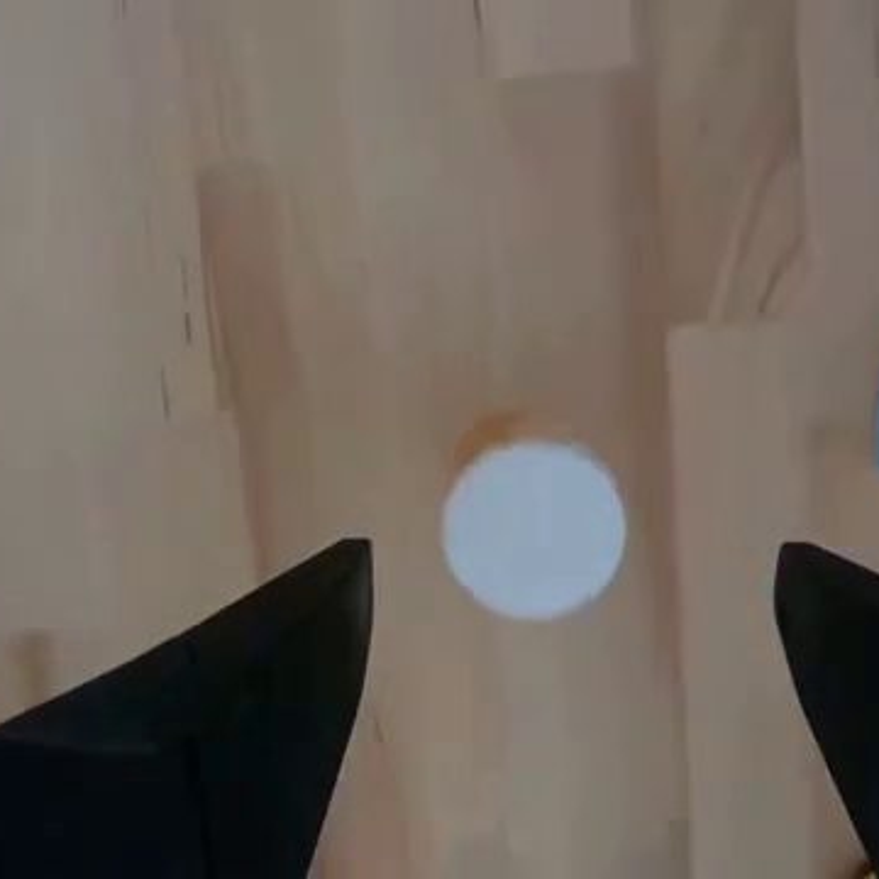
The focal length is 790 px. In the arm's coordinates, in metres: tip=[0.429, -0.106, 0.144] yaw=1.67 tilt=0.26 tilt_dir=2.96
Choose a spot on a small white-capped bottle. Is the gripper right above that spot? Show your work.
Small white-capped bottle: at (535, 523)
Spot straight below the gripper: (536, 491)
Error right in the picture ≈ 0.000 m
Error up in the picture ≈ -0.008 m
Picture right, in the arm's axes = (cos(yaw), sin(yaw)) = (cos(1.67), sin(1.67)) = (-0.099, 0.995)
Picture up, in the arm's axes = (-sin(yaw), cos(yaw)) = (-0.995, -0.099)
Move = error right · picture right + error up · picture up = 0.000 · (-0.099, 0.995) + (-0.008) · (-0.995, -0.099) = (0.008, 0.001) m
New position = tip + move = (0.429, -0.106) + (0.008, 0.001) = (0.437, -0.105) m
Distance to move = √(0.008² + 0.001²) = 0.008 m
Lined up (within 0.02 m)? 0.008 < 0.02, so yes
